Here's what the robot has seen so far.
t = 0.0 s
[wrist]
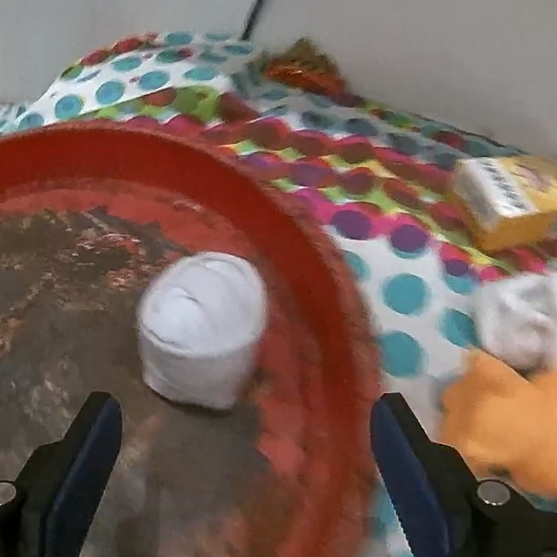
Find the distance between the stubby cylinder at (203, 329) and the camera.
About 0.16 m.
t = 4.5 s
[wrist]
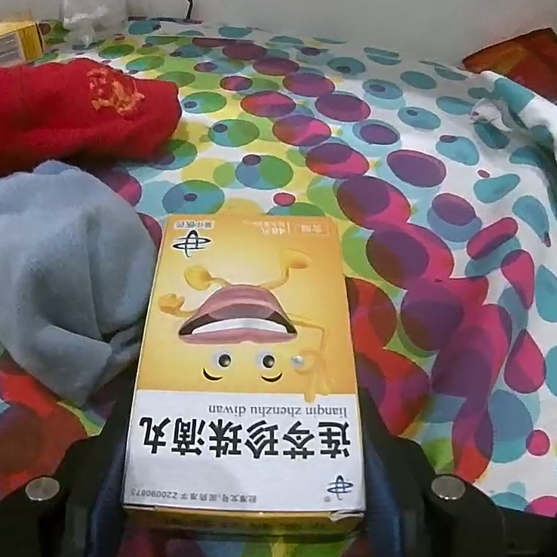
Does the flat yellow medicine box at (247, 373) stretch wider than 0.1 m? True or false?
False.
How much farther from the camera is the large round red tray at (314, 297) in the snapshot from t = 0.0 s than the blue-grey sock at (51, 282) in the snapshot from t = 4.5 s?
0.09 m.
